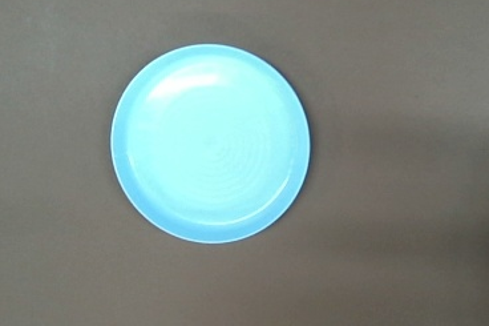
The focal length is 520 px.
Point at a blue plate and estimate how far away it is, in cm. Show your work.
Location: (209, 137)
Edge pixels: (110, 144), (308, 144)
Span in pixels = 308 - 110 = 198 px
Physical span ~ 18.5 cm
Distance = focal length * physical span / span in pixels = 520 * 18.5 / 198 = 48.6 cm
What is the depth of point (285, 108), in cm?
48.3
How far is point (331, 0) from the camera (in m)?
0.476
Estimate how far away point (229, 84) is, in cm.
48.1
